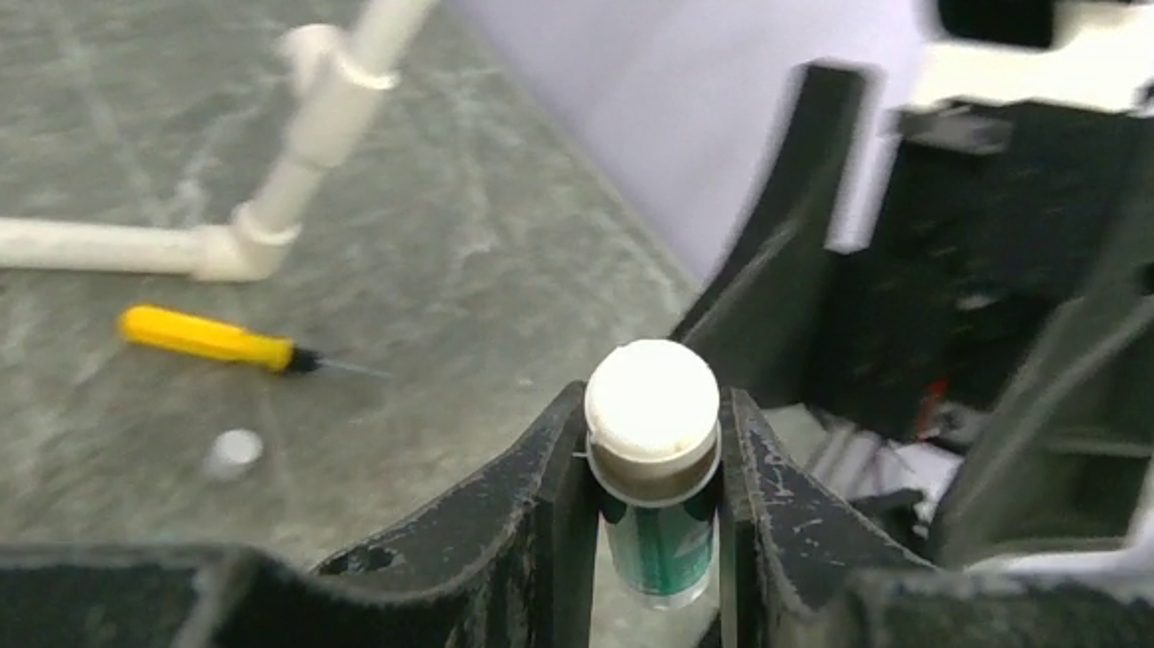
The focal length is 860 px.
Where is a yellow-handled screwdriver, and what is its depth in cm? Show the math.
Pixel: (157, 326)
Edge pixels: (119, 319), (386, 375)
Size in the image = √((386 - 119)² + (375 - 319)²) = 273 px
Actual size ≈ 14.8 cm
Depth = focal length · actual size / size in the image = 860 · 14.8 / 273 = 46.6 cm
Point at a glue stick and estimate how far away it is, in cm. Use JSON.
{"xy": [651, 390], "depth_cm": 11.2}
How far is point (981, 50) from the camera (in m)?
0.251
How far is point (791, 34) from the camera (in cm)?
77.2
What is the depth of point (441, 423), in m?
0.546
